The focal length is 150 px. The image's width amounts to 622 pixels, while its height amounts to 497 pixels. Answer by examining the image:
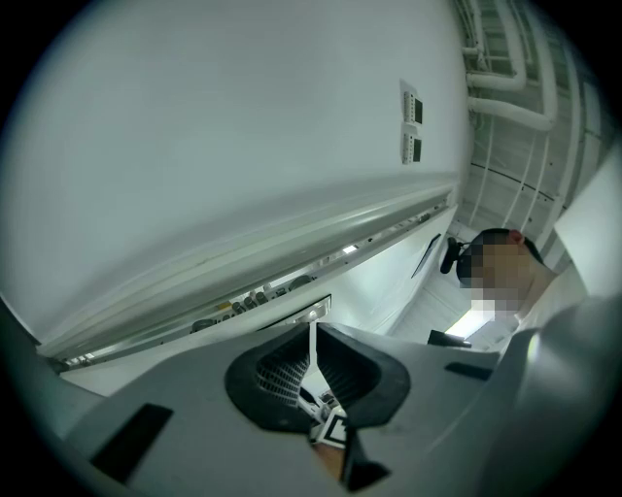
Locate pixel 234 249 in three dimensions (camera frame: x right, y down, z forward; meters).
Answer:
(-0.129, 0.002, 0.211)

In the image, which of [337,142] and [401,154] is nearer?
[337,142]

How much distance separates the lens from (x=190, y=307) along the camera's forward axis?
0.207m

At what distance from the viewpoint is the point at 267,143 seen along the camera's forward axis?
0.172 meters

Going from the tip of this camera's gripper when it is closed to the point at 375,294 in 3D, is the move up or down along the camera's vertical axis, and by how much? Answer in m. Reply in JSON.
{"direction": "down", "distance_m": 0.120}

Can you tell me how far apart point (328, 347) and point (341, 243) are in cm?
24.6

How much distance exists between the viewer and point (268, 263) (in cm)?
25.2

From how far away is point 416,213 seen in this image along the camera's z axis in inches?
16.95

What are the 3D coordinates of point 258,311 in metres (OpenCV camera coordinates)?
(-0.109, 0.116, 0.248)

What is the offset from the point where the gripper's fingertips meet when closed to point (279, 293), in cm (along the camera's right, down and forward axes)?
(-7.7, 3.0, 14.9)

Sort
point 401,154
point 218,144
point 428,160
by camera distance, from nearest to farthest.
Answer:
point 218,144 → point 401,154 → point 428,160

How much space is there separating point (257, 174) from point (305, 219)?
4.27 inches

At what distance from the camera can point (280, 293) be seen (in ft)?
0.852

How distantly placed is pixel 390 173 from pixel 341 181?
0.156 meters

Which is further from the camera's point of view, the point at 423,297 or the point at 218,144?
the point at 423,297

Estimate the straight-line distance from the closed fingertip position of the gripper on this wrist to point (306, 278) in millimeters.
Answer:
174

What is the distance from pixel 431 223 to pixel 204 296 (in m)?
0.708

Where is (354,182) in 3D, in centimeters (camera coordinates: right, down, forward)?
(7.6, -13.6, 27.7)

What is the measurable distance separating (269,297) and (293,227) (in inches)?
5.29

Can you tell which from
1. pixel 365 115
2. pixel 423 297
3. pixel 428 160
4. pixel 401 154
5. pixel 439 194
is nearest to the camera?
pixel 365 115

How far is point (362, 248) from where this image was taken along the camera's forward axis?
12.93 inches

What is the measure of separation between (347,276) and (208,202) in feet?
1.017

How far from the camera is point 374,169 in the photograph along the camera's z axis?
0.946 ft

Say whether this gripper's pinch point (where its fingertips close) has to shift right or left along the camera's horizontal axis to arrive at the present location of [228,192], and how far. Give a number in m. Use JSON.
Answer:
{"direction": "left", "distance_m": 0.130}

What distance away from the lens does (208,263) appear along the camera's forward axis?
19.6 cm

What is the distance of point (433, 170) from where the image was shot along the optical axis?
1.384 feet

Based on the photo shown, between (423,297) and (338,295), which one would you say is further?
(423,297)
